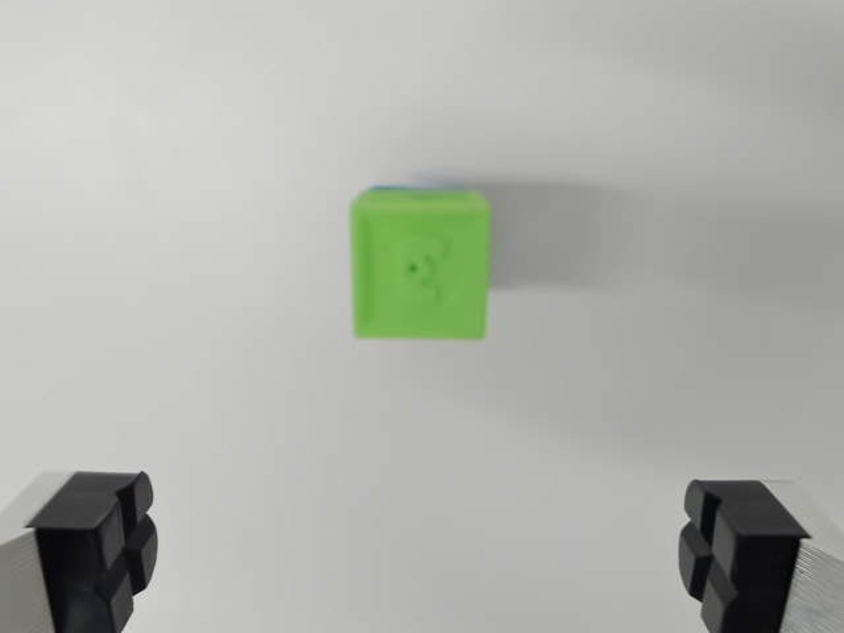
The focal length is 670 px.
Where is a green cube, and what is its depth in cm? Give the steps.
Pixel: (420, 240)
Endpoints: (352, 263), (488, 263)
Span in the image = 488 − 352 = 136 px
Actual span ≈ 5.3 cm
Depth = focal length × actual span ÷ span in the image = 670 × 5.3 ÷ 136 = 26.1 cm
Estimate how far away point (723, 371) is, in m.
0.385
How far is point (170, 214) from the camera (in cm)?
35.9
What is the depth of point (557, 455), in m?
0.400
